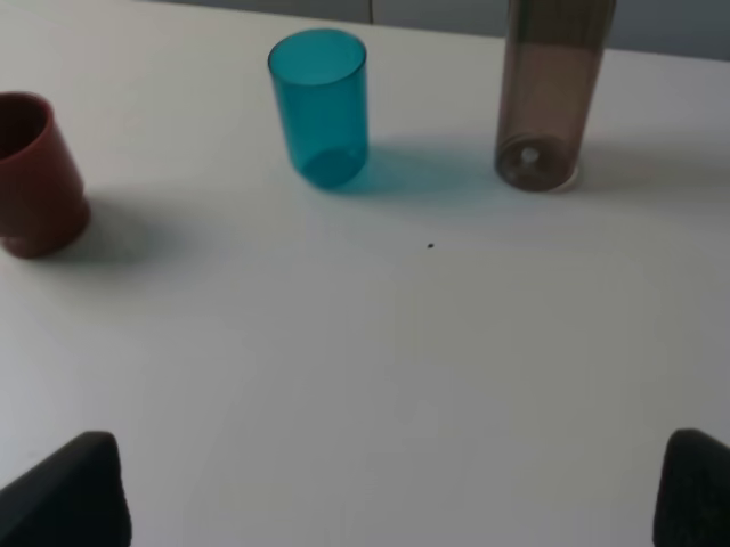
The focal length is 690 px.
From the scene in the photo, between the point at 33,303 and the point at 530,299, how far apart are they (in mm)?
298

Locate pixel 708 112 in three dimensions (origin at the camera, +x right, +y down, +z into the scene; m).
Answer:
(0.246, -0.118, 0.506)

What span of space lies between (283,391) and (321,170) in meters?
0.165

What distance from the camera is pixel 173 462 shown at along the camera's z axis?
35.3cm

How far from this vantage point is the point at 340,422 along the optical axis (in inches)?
14.23

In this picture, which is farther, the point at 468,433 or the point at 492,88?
the point at 492,88

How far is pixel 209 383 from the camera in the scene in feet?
1.252

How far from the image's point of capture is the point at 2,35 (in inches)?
24.15

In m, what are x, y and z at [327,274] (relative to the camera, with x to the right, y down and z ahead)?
(-0.024, -0.001, 0.427)

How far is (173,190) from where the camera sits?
48.3 cm

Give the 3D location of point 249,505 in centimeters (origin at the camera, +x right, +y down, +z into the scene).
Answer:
(-5.7, 11.1, 33.7)

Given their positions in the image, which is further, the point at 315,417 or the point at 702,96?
the point at 702,96

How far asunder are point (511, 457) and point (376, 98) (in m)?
0.305

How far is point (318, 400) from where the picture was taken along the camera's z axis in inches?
14.59

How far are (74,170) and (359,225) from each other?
184 millimetres

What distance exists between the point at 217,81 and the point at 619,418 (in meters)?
0.395

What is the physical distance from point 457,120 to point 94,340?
29.4 cm

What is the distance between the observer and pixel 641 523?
322 mm

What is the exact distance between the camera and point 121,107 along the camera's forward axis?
1.785ft

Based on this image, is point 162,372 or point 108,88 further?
point 108,88

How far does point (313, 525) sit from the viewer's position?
32.9 cm
